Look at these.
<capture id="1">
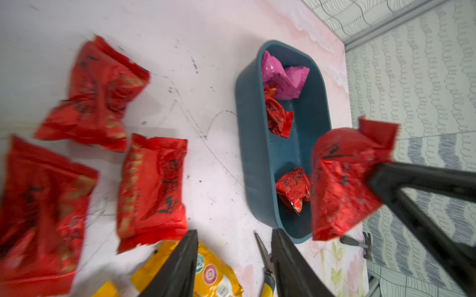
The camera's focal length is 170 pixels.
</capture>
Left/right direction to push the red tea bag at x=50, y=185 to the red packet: right.
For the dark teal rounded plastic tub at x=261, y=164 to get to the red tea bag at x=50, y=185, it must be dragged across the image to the left.
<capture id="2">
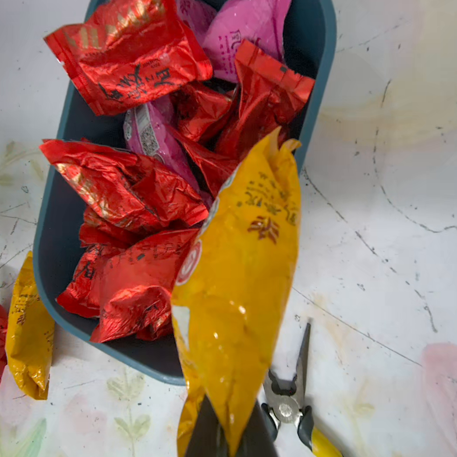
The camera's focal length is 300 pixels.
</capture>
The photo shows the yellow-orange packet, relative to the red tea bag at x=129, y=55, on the left.
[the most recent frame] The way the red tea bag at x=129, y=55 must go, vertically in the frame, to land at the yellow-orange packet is down.
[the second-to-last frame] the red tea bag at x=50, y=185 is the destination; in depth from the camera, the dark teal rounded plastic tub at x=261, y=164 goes closer
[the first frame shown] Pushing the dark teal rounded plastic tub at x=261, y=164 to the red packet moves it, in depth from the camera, closer
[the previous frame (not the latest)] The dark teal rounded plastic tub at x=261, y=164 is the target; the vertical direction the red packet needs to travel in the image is up.
